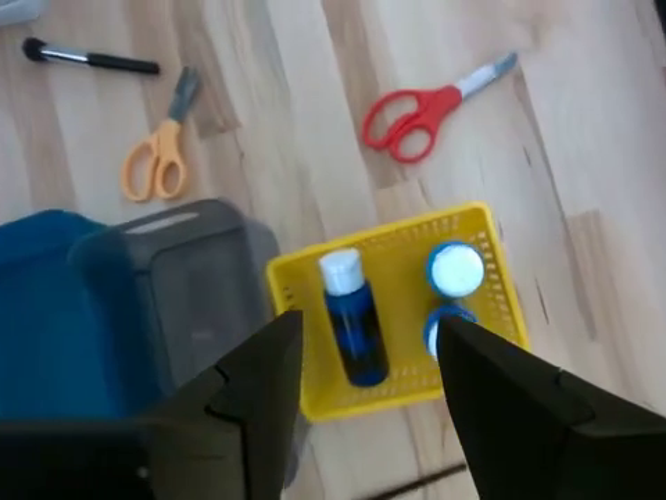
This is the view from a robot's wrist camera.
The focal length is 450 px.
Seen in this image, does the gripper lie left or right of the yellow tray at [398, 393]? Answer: left
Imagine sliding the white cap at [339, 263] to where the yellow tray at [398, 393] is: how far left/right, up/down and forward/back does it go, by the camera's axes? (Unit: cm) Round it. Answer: right by 4cm / down by 9cm / forward by 0cm
